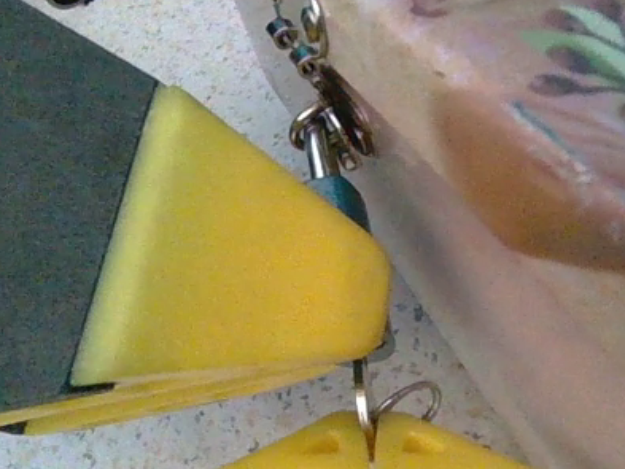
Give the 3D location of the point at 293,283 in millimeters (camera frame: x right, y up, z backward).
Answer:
(-2, -6, -79)

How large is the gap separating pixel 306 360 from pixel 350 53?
43 millimetres

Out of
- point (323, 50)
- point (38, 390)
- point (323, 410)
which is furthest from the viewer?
point (323, 410)

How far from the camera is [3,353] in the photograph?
0.07 metres

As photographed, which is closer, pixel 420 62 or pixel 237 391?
pixel 420 62

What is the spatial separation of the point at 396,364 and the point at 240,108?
152mm

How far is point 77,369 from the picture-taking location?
0.07 m

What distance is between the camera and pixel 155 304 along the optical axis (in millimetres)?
70

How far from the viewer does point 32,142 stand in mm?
73

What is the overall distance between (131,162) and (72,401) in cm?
2.7

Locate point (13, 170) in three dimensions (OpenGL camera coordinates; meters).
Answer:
(-0.034, 0.007, -0.073)

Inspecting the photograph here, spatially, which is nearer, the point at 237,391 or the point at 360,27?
the point at 360,27

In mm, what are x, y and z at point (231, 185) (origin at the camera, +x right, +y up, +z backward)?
(-10, 6, -76)

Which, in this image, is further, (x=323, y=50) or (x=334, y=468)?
(x=323, y=50)

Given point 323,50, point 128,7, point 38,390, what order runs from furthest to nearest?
point 128,7 > point 323,50 > point 38,390

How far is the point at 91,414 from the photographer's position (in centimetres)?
9.6

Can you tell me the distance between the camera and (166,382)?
0.242 ft

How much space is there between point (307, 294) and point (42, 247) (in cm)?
3.1

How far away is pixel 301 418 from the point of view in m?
0.18

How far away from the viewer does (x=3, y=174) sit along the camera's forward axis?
73mm

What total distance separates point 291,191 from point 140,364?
0.03 meters

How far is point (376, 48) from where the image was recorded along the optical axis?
3.06 inches

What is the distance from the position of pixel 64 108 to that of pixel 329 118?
4.8 cm
